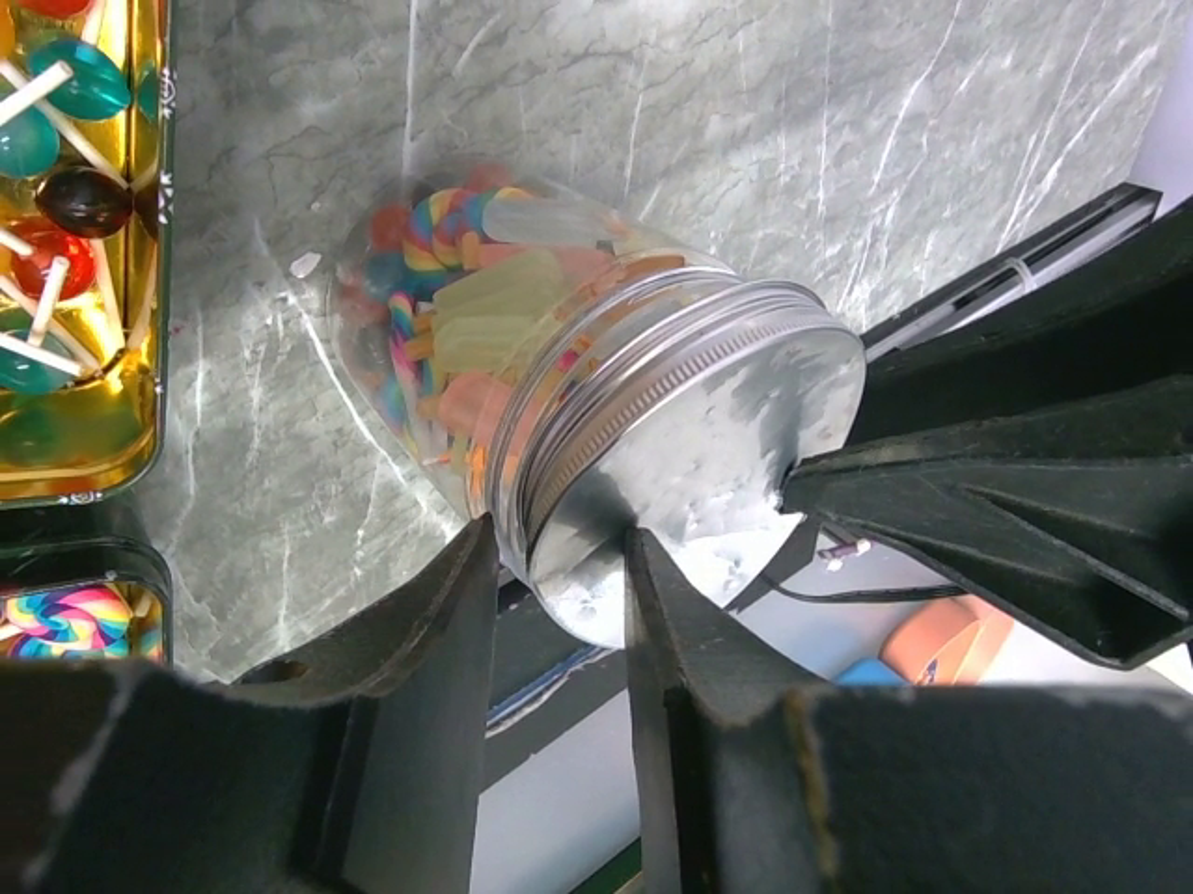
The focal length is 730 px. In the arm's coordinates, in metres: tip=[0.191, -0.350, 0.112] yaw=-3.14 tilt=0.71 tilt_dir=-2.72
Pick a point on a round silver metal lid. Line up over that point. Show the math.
Round silver metal lid: at (685, 455)
Spot straight below the gripper: (565, 538)
Gap right in the picture ~ 0.020 m
Gap up in the picture ~ 0.020 m
Picture right, in the arm's axes = (cos(yaw), sin(yaw)) = (cos(-3.14), sin(-3.14)) = (-1.000, -0.002)
Picture up, in the arm's axes = (-sin(yaw), cos(yaw)) = (0.002, -1.000)
Move = gap right * picture right + gap up * picture up = 0.020 * (-1.000, -0.002) + 0.020 * (0.002, -1.000) = (-0.020, -0.020) m
New position = tip + move = (0.191, -0.350) + (-0.020, -0.020) = (0.171, -0.370) m
Distance to move = sqrt((-0.020)**2 + (-0.020)**2) = 0.028 m
Lined up before moving (within 0.02 m)? 0.028 >= 0.02, so no
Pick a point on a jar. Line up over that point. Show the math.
Jar: at (586, 380)
Spot straight below the gripper: (565, 538)
Gap right in the picture ~ 0.006 m
Gap up in the picture ~ 0.035 m
Picture right, in the arm's axes = (cos(yaw), sin(yaw)) = (cos(-3.14), sin(-3.14)) = (-1.000, -0.002)
Picture up, in the arm's axes = (-sin(yaw), cos(yaw)) = (0.002, -1.000)
Move = gap right * picture right + gap up * picture up = 0.006 * (-1.000, -0.002) + 0.035 * (0.002, -1.000) = (-0.006, -0.035) m
New position = tip + move = (0.191, -0.350) + (-0.006, -0.035) = (0.185, -0.385) m
Distance to move = sqrt((-0.006)**2 + (-0.035)**2) = 0.036 m
Lined up before moving (within 0.02 m)? 0.036 >= 0.02, so no
